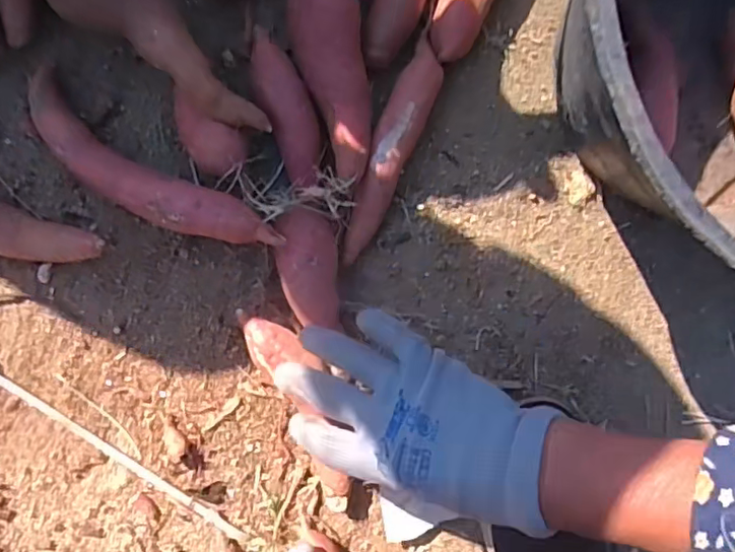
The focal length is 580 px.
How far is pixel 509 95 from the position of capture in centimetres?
42.3

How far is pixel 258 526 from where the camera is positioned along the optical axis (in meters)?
0.413

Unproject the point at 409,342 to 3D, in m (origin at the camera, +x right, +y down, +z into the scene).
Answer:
(0.024, 0.038, 0.335)

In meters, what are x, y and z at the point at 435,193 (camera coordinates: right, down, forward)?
(0.049, -0.060, 0.419)

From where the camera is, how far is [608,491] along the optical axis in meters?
0.261

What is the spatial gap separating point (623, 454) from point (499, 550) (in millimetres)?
172

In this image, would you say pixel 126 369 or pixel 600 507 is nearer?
pixel 600 507

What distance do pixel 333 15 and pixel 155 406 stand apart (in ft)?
0.960

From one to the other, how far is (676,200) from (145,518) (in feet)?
1.279

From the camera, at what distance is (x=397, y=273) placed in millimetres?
422

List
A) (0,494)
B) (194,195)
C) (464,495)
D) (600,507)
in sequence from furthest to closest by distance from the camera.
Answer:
(0,494) > (194,195) > (464,495) > (600,507)

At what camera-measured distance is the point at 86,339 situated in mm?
408

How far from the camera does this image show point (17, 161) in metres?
0.401

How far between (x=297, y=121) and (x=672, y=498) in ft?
0.969

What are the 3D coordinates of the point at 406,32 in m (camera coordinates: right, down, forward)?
(0.027, -0.167, 0.399)

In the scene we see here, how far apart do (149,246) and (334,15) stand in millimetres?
200

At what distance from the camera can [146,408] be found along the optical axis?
0.413m

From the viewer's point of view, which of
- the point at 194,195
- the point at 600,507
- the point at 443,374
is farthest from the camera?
the point at 194,195

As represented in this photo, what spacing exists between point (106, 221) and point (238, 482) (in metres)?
0.207

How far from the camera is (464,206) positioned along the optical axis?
42.2 centimetres

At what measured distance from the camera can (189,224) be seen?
37.0cm

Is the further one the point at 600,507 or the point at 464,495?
the point at 464,495

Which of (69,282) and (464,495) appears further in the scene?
(69,282)
